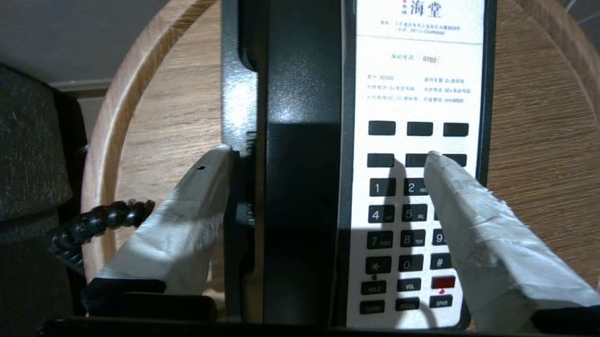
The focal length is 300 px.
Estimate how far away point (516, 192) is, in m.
0.248
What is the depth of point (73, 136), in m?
0.707
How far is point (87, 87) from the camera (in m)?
0.683
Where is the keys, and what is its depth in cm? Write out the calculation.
Pixel: (408, 215)
Opposite edges: (402, 212), (427, 212)
Size in pixels = 427 - 402 = 25 px
Physical size: about 1.0 cm
Distance = focal length * physical size / size in pixels = 300 * 1.0 / 25 = 12.0 cm
